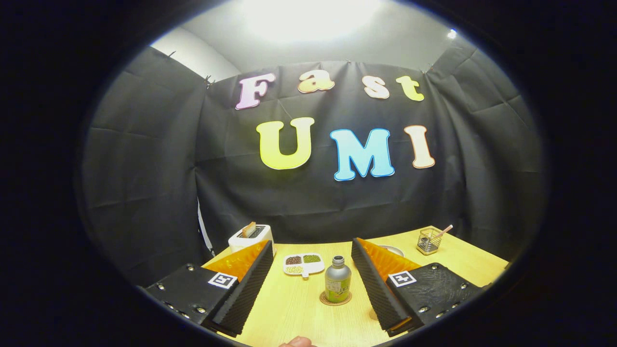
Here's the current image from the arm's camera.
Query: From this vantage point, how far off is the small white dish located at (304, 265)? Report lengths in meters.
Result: About 0.494 m
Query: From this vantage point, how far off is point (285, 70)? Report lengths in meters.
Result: About 0.811 m
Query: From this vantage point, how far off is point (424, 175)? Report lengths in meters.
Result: About 0.770 m
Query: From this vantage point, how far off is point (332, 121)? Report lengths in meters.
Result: About 0.790 m
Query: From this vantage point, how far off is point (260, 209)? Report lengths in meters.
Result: About 0.773 m
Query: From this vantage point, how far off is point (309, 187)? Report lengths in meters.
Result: About 0.775 m
